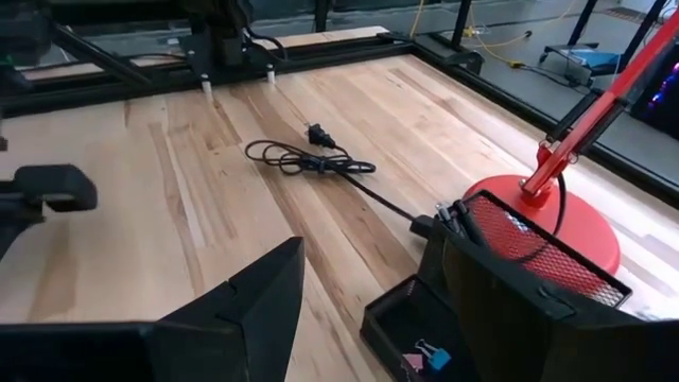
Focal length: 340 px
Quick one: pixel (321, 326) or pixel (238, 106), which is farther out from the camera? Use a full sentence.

Between pixel (238, 106) and pixel (321, 326), the more distant from the lens is pixel (238, 106).

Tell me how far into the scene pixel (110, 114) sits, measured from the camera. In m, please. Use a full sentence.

The camera is separated from pixel (110, 114) by 0.477 m.

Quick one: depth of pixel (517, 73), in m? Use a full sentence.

Pixel (517, 73) appears at a camera distance of 2.867 m.

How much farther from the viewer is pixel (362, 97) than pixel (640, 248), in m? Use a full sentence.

The depth offset of pixel (362, 97) relative to pixel (640, 248) is 0.212 m.

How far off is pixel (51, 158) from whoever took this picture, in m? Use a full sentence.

The photo places pixel (51, 158) at a depth of 0.398 m.

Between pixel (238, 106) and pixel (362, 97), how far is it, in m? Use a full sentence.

Going straight from pixel (362, 97) to pixel (238, 106) covers 0.195 m.

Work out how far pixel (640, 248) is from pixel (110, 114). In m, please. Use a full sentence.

Pixel (640, 248) and pixel (110, 114) sit about 0.664 m from each other.

